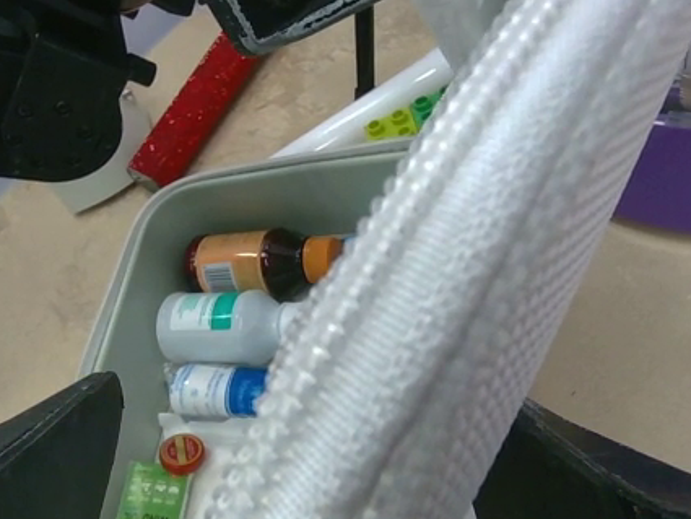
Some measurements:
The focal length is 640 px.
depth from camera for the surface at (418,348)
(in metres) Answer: 0.08 metres or so.
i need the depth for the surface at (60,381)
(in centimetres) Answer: That's 46 centimetres.
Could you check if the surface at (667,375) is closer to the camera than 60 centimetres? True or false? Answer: True
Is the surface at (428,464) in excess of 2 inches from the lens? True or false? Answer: True
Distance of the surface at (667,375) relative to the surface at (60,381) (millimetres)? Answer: I'd say 398 millimetres.
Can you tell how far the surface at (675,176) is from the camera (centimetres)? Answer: It's about 33 centimetres away.
